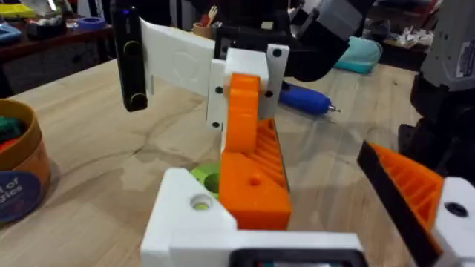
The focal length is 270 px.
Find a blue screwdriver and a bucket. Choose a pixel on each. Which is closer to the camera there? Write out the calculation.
Blue screwdriver: at (304, 98), depth ~ 52.7 cm
Bucket: at (18, 185), depth ~ 27.5 cm
Comparison: 27.5 < 52.7
Closer: bucket
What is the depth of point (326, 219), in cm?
33.8
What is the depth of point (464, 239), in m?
0.080
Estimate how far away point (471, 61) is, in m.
0.308
